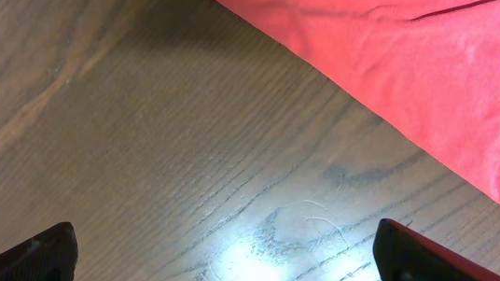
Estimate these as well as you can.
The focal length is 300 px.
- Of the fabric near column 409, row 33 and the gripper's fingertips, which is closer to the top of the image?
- the fabric near column 409, row 33
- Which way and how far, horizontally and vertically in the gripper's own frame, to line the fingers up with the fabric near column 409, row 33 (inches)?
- right by 5.1 inches; up by 1.9 inches
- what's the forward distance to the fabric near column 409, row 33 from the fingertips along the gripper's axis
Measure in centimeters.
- 15.1 centimeters
